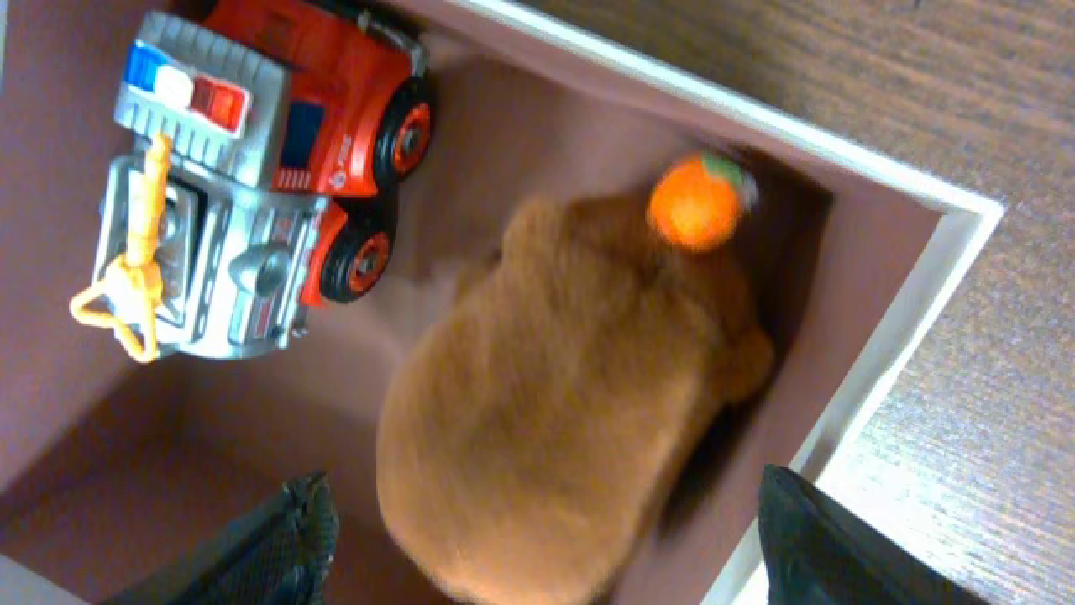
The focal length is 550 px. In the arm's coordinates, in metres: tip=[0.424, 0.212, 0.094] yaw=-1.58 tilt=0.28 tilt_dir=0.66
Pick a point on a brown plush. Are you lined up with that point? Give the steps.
Brown plush: pixel (565, 385)
Where the gripper would land: (554, 432)
Error right in the picture ≈ 0.002 m
Error up in the picture ≈ 0.011 m
Picture right, in the arm's axes = (cos(yaw), sin(yaw)) = (cos(-1.58), sin(-1.58)) = (-0.009, -1.000)
Picture up, in the arm's axes = (-sin(yaw), cos(yaw)) = (1.000, -0.009)
Move = error right × picture right + error up × picture up = 0.002 × (-0.009, -1.000) + 0.011 × (1.000, -0.009) = (0.011, -0.002) m
Goal = tip + move = (0.424, 0.212) + (0.011, -0.002) = (0.435, 0.210) m
Distance to move = √(0.011² + (-0.002)²) = 0.011 m
Lined up (within 0.02 m)? 0.011 < 0.02, so yes
